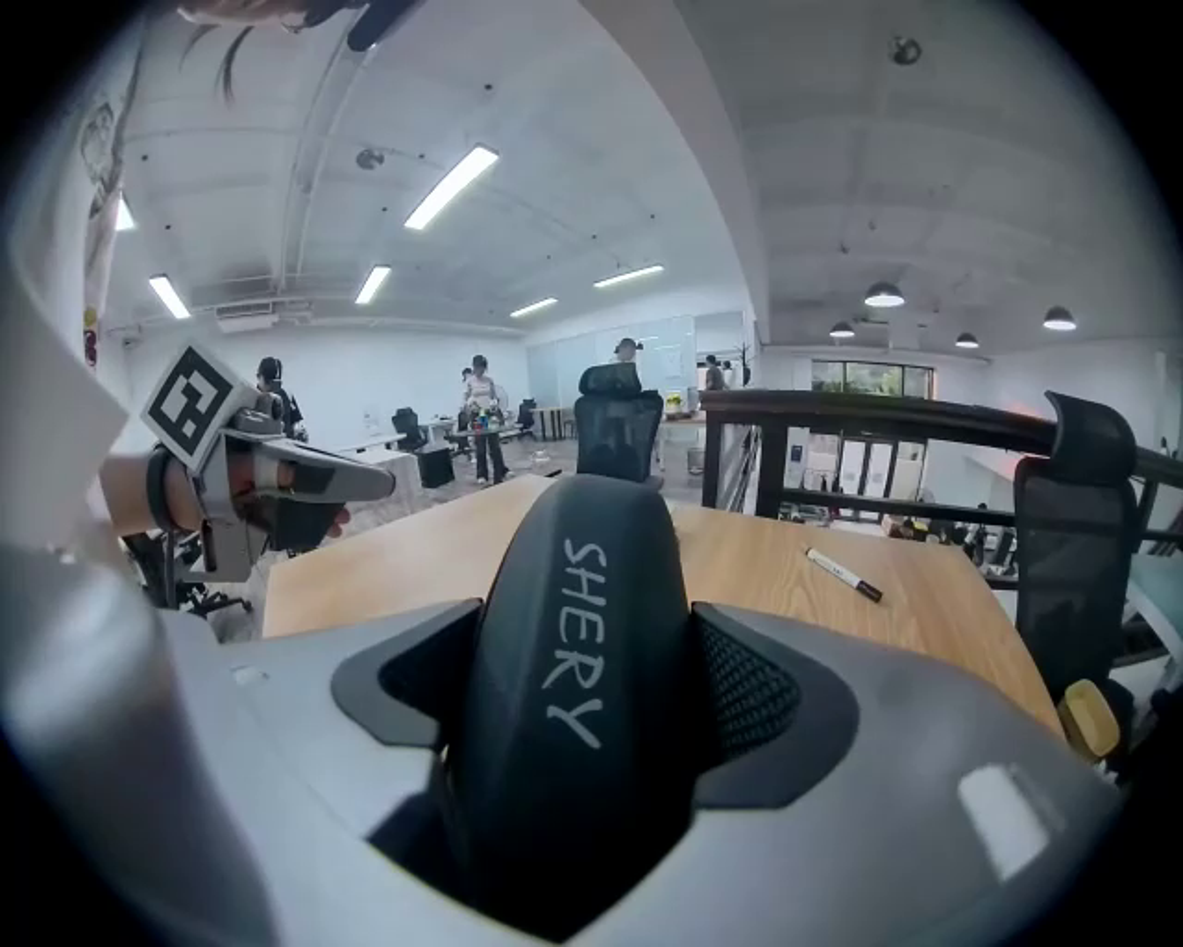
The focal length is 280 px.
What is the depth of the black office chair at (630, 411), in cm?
155.2
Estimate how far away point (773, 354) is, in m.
5.158
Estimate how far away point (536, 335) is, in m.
5.744
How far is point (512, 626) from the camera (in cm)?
7.4
